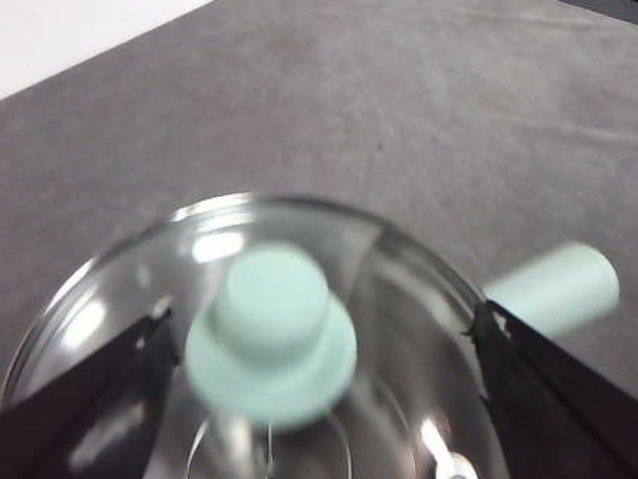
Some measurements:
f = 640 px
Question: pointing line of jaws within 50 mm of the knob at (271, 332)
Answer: yes

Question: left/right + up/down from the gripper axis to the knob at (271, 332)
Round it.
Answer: 2 cm left / 3 cm down

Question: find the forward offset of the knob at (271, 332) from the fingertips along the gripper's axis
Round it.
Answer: roughly 4 cm

